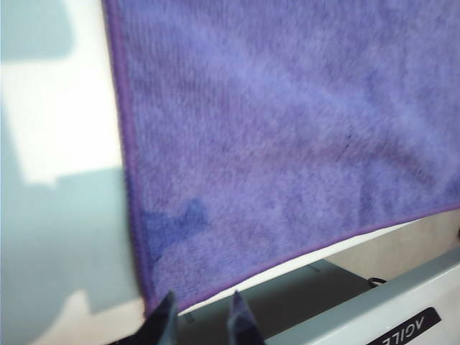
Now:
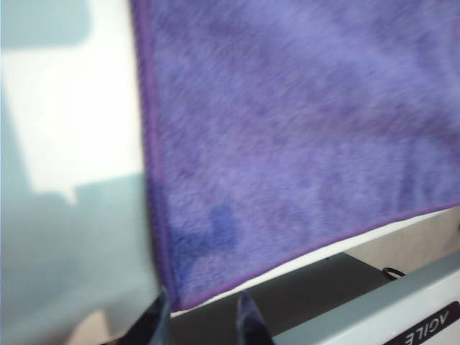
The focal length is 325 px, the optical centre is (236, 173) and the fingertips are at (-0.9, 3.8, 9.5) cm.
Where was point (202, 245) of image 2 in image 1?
[177, 262]
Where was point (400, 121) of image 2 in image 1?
[352, 148]
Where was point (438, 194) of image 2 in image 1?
[398, 209]
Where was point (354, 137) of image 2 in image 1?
[312, 163]
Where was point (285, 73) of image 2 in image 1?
[243, 116]
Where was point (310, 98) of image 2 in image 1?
[266, 135]
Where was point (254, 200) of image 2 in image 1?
[223, 221]
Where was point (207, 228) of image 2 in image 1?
[182, 247]
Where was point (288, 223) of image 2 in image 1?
[256, 240]
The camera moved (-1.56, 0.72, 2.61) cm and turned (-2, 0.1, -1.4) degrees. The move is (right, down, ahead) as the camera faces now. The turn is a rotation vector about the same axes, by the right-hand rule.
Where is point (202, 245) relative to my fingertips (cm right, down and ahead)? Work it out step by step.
In image 1: (177, 262)
Lens distortion: small
Corrected for the turn = (177, 262) rotated by (2, -0.1, 1.4) degrees = (175, 248)
Parallax in x = 175 - 202 = -27 px
Pixels from centre = 175 - 236 = -61 px
Depth = (focal length × move right - pixels from centre × move ahead) / parallax = (325 × (-1.56) - (-61) × 2.61) / (-27) = (-507 - (-159.21)) / (-27) = -347.79 / (-27) = 12.9 cm
Right of the camera = (x - centre x) × depth / focal length = (202 - 236) × 12.9 / 325 = -1.3 cm
Down from the camera = (y - centre y) × depth / focal length = (245 - 173) × 12.9 / 325 = 2.9 cm
From the fingertips = (right, down, depth) - fingertips = (-1.3, 2.9, 12.9) - (-0.9, 3.8, 9.5) = (-0.4, -0.9, 3.4) cm
If I closed now, would that point be between the fingertips? no
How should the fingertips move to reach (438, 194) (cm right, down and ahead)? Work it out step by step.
In image 1: (398, 209)
Lens distortion: small
Corrected for the turn = (398, 209) rotated by (2, -0.1, 1.4) degrees = (396, 201)
Parallax in x = 396 - 438 = -42 px
Pixels from centre = 396 - 236 = 160 px
Depth = (focal length × move right - pixels from centre × move ahead) / parallax = (325 × (-1.56) - 160 × 2.61) / (-42) = (-507 - 417.6) / (-42) = -924.6 / (-42) = 22.0 cm
Right of the camera ≈ 13.5 cm
Down from the camera ≈ 1.4 cm
From the fingertips = (right, down, depth) - fingertips = (13.5, 1.4, 22.0) - (-0.9, 3.8, 9.5) = (14.4, -2.4, 12.5) cm
If I closed now, would that point be between the fingertips? no
